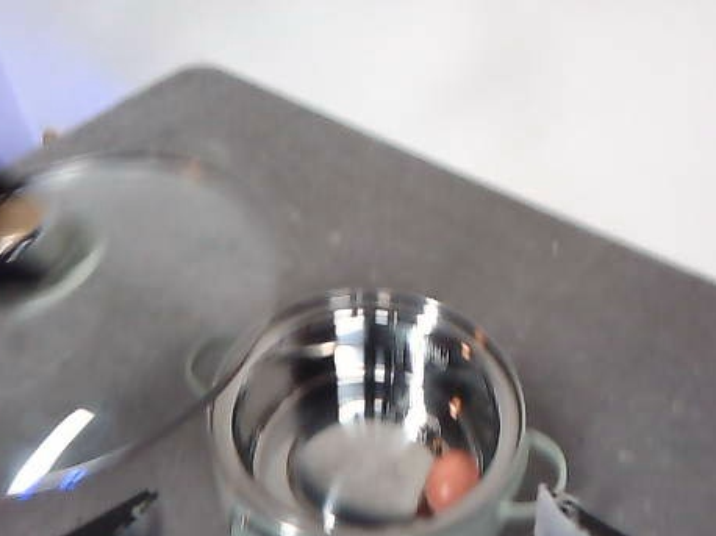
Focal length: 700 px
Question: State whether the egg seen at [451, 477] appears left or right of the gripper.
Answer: The egg seen at [451, 477]? right.

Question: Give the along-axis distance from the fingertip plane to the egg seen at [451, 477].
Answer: Estimated 36.4 centimetres.

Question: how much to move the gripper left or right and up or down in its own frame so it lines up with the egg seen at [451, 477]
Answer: It's 6.9 centimetres right and 20.1 centimetres down.

